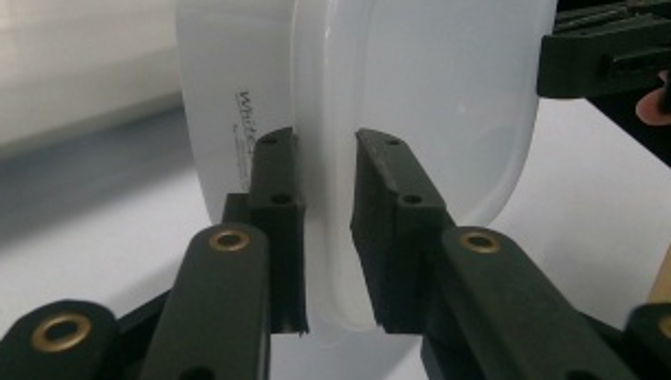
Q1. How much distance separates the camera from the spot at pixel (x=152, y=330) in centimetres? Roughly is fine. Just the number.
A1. 7

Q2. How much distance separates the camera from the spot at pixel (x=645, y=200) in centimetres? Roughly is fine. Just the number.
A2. 41

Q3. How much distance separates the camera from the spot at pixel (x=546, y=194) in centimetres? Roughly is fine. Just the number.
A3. 36

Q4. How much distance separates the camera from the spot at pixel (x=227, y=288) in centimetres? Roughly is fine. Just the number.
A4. 6

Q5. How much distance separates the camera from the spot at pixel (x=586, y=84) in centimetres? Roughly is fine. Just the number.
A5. 18

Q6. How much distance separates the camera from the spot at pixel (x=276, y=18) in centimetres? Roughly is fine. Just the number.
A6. 12

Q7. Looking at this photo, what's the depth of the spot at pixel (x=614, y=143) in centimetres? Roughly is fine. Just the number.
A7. 45

